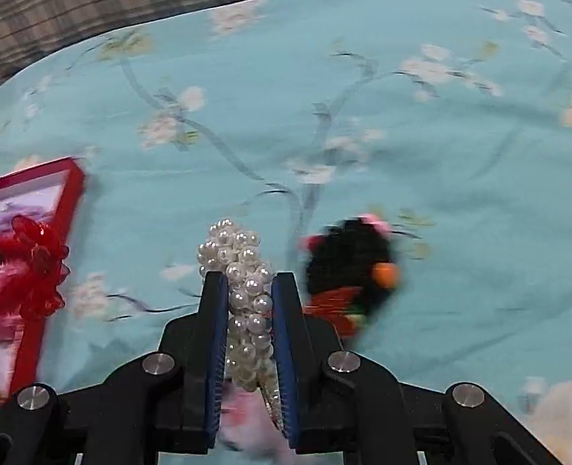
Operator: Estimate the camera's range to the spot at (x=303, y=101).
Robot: 32.7 centimeters
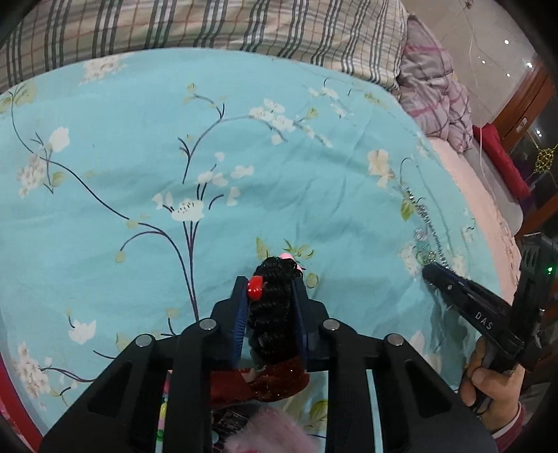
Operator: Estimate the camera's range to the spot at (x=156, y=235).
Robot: 13.5 centimeters
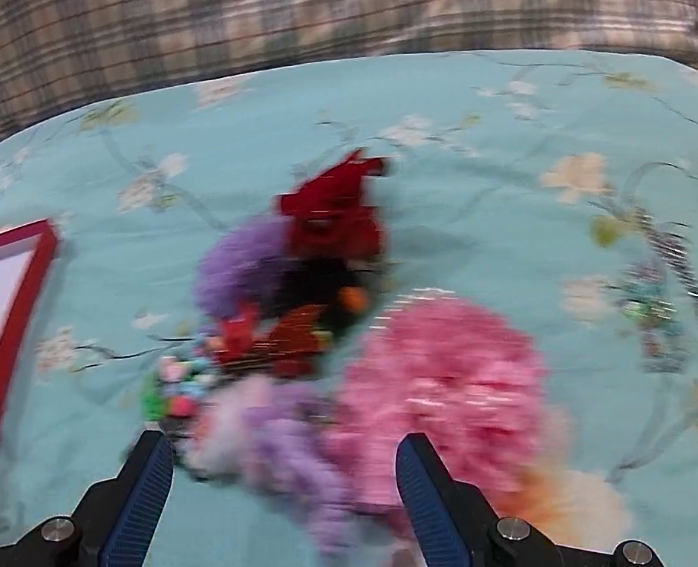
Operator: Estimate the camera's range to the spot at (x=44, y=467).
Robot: 22.6 centimeters
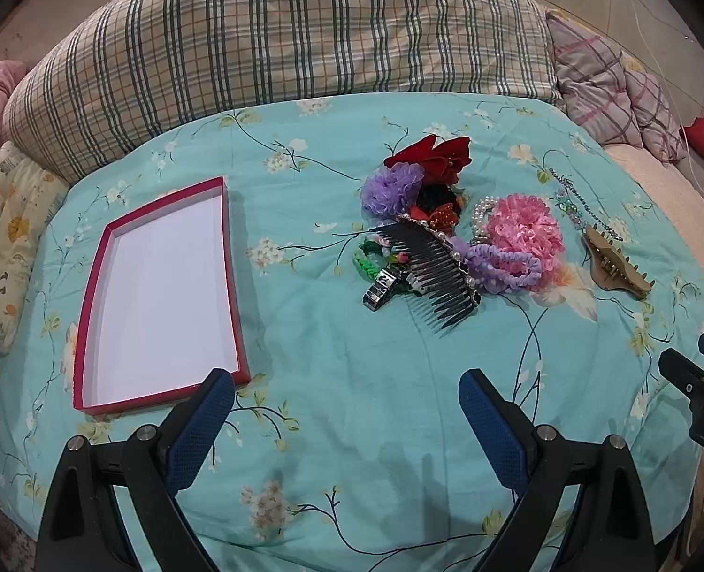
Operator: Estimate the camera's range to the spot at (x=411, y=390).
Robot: 20.2 centimeters
